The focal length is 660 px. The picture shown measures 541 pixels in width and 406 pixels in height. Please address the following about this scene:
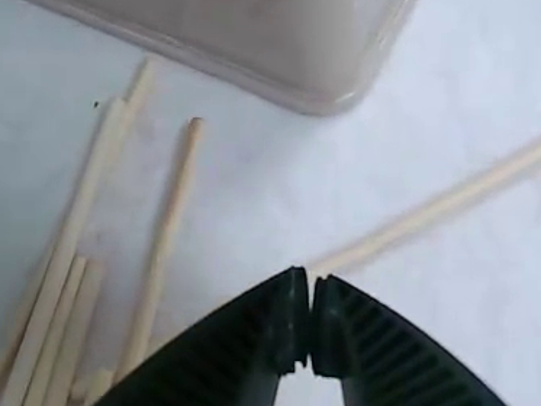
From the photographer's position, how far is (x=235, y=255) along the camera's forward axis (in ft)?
0.67

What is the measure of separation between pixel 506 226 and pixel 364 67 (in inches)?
2.68

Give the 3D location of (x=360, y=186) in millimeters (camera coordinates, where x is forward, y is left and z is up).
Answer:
(205, -28, 5)

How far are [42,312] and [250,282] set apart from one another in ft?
0.21

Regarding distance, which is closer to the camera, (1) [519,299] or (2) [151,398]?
(2) [151,398]

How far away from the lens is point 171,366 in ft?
0.35

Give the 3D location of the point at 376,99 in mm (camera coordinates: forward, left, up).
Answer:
(215, -35, 34)

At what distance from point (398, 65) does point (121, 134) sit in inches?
3.75

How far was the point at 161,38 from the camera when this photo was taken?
0.23 meters

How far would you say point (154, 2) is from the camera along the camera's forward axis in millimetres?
206

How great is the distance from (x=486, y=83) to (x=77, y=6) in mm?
143

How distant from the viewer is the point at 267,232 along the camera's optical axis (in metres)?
0.20

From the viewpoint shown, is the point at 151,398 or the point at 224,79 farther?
the point at 224,79

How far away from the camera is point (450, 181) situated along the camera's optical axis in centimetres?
20.1

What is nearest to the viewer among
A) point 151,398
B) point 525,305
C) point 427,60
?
point 151,398

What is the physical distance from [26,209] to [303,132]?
92mm

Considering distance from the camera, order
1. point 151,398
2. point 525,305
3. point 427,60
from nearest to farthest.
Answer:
point 151,398 → point 525,305 → point 427,60

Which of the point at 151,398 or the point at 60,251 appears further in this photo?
the point at 60,251

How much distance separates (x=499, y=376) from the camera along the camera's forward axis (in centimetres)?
17.9

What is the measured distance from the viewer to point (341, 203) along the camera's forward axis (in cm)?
20.4

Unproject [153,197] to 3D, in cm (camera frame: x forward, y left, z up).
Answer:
(21.5, 3.7, 0.2)

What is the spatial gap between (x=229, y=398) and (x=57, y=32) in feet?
0.60

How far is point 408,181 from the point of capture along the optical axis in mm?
203
